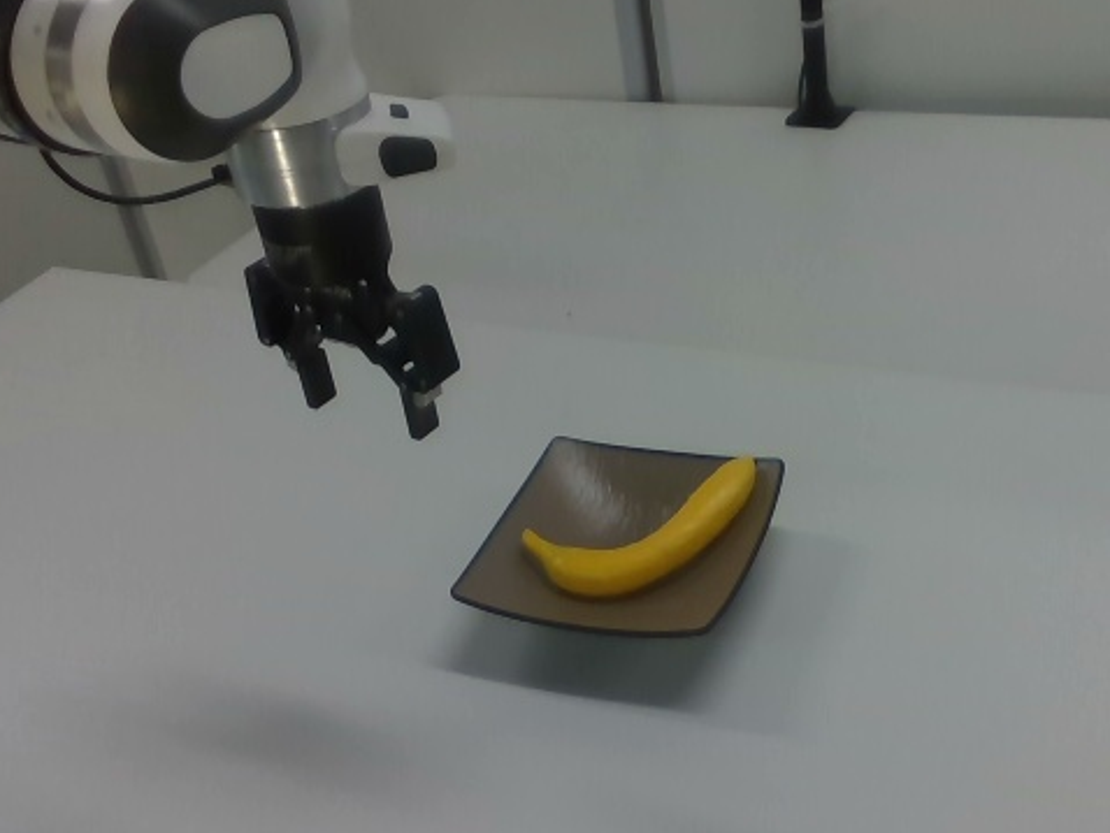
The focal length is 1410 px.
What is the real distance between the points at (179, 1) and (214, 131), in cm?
6.3
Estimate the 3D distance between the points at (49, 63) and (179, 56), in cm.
6.9
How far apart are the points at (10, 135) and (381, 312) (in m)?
0.224
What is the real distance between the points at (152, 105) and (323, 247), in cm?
15.9
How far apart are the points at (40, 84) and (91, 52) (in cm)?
4.3
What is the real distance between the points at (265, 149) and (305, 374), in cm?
19.2
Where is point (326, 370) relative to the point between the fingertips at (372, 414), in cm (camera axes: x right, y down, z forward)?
-3.4, -2.9, 1.7
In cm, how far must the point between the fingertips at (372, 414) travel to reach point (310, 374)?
5.0
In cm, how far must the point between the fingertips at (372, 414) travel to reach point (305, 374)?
5.2
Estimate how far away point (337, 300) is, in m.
0.864
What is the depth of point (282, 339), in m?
0.927
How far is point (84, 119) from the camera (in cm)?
69.5
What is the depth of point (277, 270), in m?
0.839
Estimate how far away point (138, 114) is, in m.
0.679
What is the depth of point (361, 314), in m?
0.858
